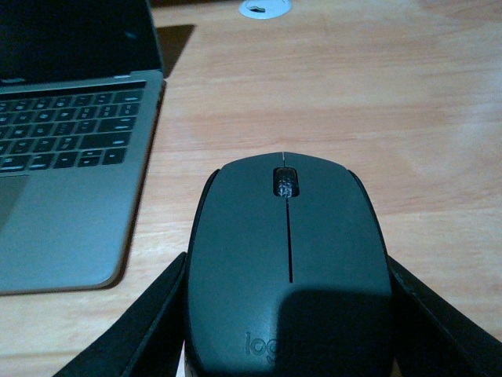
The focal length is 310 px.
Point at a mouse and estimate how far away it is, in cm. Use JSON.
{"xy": [288, 298], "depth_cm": 7.5}
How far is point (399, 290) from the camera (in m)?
0.082
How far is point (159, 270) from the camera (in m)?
0.185
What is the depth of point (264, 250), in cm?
8.3
